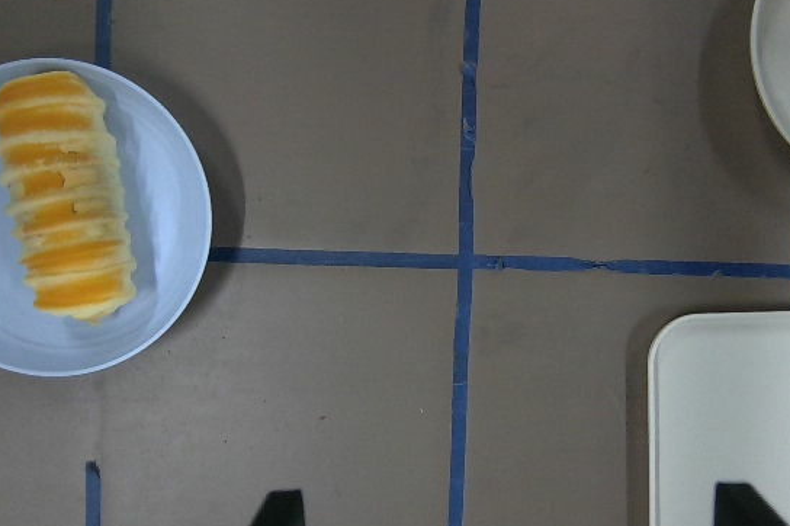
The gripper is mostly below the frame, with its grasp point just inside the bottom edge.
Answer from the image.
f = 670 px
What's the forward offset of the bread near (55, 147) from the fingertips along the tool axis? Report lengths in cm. Approx. 25.3 centimetres
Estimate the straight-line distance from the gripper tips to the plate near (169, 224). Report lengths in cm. Approx. 36.2 centimetres
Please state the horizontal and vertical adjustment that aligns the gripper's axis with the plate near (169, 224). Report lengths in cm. Left by 20.5 centimetres / up by 5.1 centimetres
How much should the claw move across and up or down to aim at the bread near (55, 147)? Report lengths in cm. Left by 25.4 centimetres / up by 9.9 centimetres
